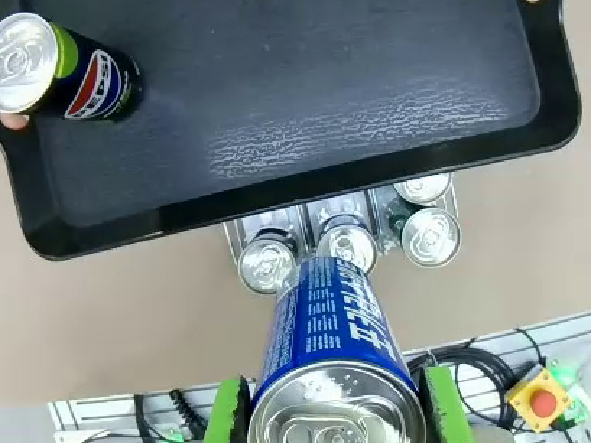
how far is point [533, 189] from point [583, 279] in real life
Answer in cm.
About 13.1 cm

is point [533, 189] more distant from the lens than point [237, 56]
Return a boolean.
True

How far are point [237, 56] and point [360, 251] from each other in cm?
About 19.4 cm

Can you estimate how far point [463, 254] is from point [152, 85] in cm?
About 39.2 cm

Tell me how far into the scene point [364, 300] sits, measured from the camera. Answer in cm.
About 19.5 cm

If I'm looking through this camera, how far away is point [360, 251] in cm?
About 44.0 cm

